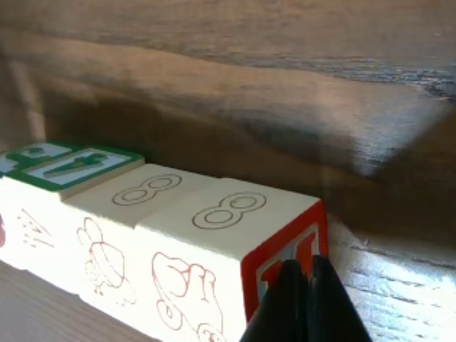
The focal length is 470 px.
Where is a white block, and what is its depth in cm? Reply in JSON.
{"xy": [106, 210], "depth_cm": 11.2}
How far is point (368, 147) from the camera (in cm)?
9.8
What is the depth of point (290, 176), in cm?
11.2
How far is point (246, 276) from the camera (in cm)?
8.8
